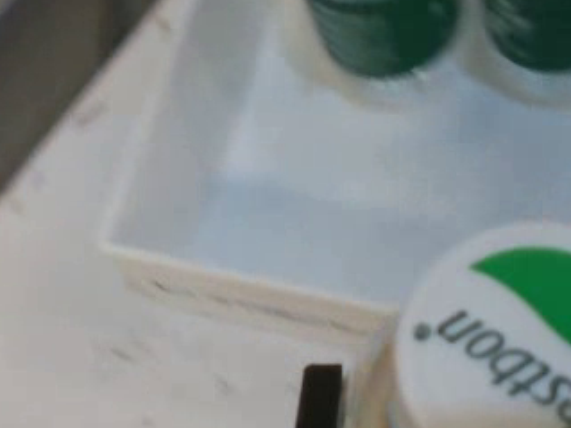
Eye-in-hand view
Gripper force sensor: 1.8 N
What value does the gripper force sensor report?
The gripper force sensor reports 1.8 N.
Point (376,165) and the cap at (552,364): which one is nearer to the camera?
The cap at (552,364).
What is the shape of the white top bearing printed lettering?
It is round.
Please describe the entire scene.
A shallow white tray rests on a pale surface with scattered dark marks, and two green objects are partly visible at its upper edge. In the lower right corner, a white top with a green patch and dark lettering is close to the camera. A small black piece is visible at the bottom edge, and a dark area fills the upper left corner.
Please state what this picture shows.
The picture shows a close, blurry view of a white tray holding green objects, with a white and green lidded item in the foreground.
